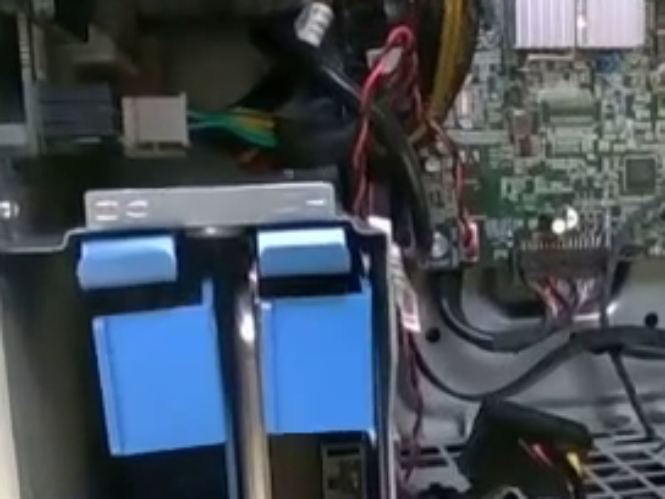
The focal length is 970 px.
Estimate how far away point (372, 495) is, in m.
0.196
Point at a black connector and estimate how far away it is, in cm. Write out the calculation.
Position in the image: (497, 456)
Opposite edges: (515, 487), (538, 412)
Span in pixels = √((538 - 515)² + (487 - 412)²) = 78 px
Physical span ≈ 1.6 cm
Depth = focal length × physical span / span in pixels = 970 × 1.6 / 78 = 19.9 cm
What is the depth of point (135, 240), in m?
0.173
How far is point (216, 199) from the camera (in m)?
0.175
